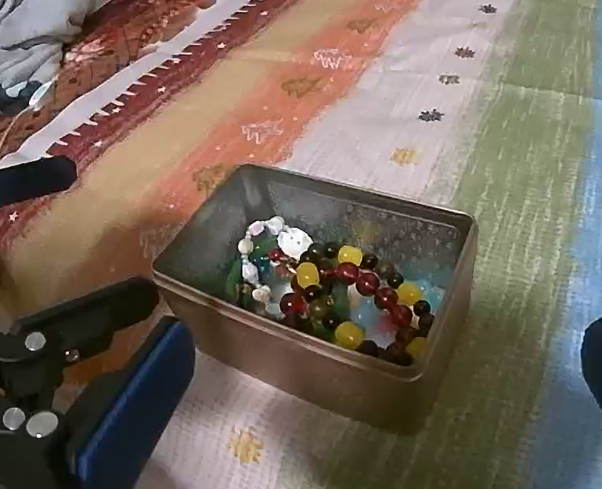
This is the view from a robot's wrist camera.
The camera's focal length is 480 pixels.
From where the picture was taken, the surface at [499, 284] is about 27 cm away.
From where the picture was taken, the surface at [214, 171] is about 38 cm away.
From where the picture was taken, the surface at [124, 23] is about 68 cm away.
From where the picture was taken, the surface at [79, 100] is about 52 cm away.
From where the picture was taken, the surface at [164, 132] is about 45 cm away.
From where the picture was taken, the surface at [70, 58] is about 63 cm away.
